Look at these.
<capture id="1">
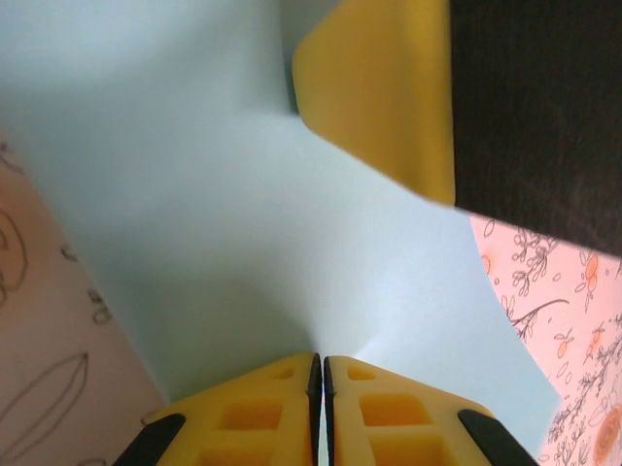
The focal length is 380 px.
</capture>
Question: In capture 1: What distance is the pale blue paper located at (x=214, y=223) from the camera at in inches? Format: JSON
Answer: {"answer_in": 2.9}

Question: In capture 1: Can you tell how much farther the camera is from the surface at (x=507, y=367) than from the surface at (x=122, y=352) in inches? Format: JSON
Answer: {"answer_in": 3.3}

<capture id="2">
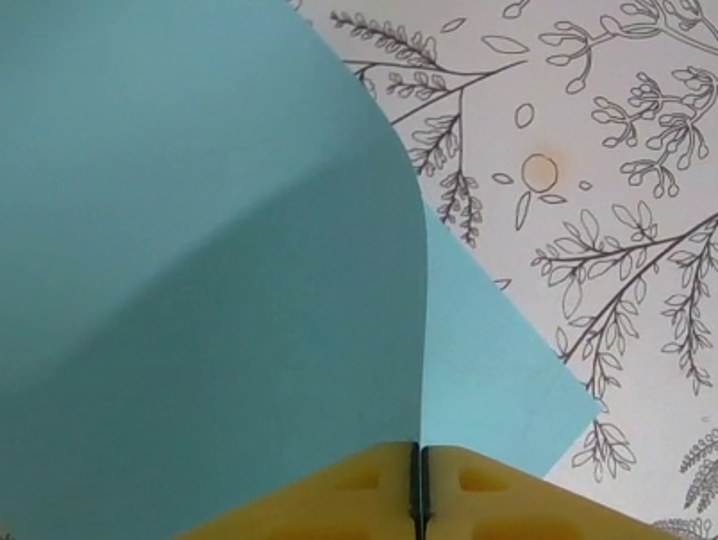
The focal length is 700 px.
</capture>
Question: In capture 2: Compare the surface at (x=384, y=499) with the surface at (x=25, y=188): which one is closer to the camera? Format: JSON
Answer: {"answer": "surface at (x=384, y=499)"}

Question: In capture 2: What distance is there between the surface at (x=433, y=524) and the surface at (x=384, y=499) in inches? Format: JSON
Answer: {"answer_in": 0.3}

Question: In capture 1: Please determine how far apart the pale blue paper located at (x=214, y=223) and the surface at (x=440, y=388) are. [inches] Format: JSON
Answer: {"answer_in": 3.9}

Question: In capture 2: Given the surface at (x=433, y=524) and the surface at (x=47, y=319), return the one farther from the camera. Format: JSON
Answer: {"answer": "surface at (x=47, y=319)"}

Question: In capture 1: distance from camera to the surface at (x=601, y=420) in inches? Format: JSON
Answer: {"answer_in": 9.0}

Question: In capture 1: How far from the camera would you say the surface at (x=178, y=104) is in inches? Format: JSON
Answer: {"answer_in": 2.7}

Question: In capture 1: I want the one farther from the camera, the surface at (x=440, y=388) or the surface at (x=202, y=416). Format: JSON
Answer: {"answer": "surface at (x=440, y=388)"}

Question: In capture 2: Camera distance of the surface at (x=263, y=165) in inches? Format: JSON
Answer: {"answer_in": 5.6}

